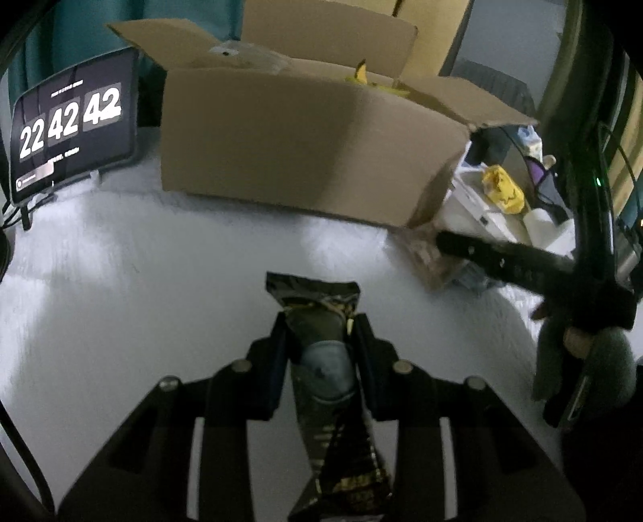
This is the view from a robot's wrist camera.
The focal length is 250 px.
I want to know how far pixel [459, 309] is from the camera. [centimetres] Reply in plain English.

I'd say 19.4 centimetres.

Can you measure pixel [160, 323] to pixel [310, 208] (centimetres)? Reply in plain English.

roughly 14.9 centimetres

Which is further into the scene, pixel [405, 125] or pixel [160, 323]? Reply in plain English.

The farther one is pixel [405, 125].

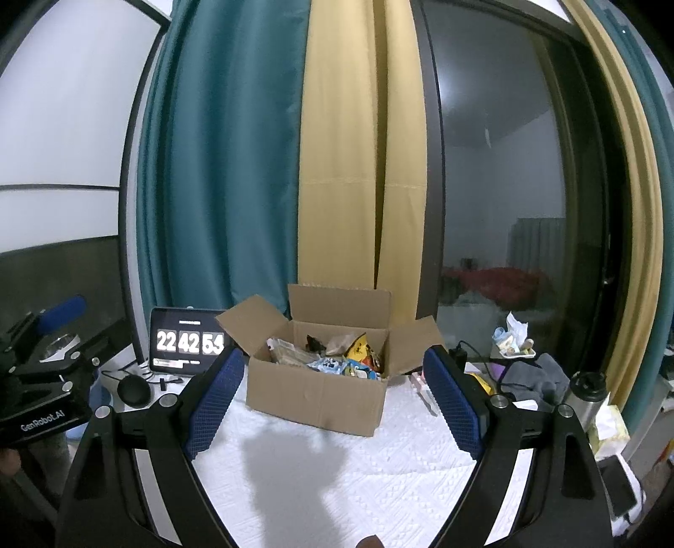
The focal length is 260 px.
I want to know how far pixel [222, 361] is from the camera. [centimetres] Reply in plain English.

I'd say 8.9 centimetres.

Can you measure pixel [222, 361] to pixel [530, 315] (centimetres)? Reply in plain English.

roughly 117.7 centimetres

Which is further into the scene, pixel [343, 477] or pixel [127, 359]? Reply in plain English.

The farther one is pixel [127, 359].

